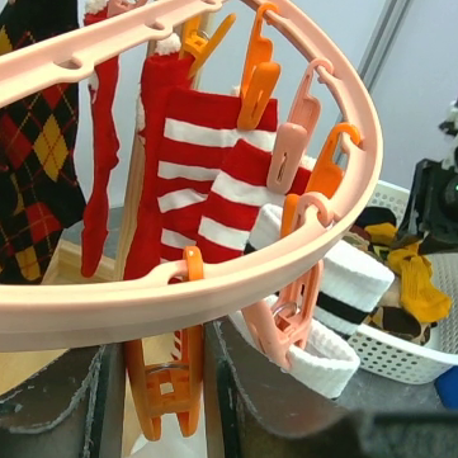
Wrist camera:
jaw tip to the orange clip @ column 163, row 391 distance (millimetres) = 22
